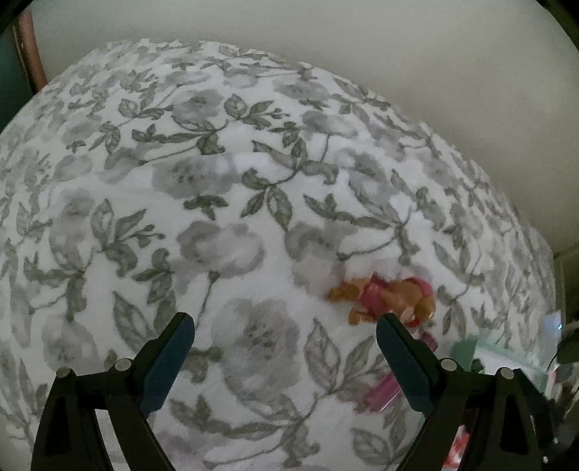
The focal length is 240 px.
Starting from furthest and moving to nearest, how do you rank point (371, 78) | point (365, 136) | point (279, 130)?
point (371, 78), point (365, 136), point (279, 130)

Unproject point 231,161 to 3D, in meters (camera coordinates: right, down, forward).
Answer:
(-0.050, -0.066, 0.200)

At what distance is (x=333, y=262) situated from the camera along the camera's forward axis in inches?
7.17

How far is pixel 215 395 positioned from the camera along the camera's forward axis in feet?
0.420

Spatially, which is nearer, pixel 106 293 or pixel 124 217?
pixel 106 293

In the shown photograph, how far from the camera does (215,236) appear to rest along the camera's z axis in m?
0.174

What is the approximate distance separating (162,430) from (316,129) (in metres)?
0.308

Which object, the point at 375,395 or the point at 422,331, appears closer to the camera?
the point at 375,395

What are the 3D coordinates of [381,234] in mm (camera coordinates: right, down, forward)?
(81, -2, 200)

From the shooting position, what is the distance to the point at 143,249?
157 mm

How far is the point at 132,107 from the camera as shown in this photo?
0.715 ft

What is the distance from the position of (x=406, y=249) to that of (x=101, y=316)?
26.2 cm

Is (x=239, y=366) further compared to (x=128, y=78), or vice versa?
(x=128, y=78)

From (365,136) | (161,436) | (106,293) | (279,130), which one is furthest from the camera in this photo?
(365,136)

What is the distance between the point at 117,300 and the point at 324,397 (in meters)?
0.168

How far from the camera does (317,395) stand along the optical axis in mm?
140

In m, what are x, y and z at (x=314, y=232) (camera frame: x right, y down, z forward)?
(0.020, -0.002, 0.189)

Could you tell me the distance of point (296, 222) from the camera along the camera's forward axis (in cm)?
19.0

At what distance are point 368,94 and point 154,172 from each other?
311 mm

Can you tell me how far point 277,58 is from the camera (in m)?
0.306

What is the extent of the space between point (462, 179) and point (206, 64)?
408 mm

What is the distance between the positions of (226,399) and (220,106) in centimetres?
28.0

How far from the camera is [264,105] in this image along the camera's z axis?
0.245 metres
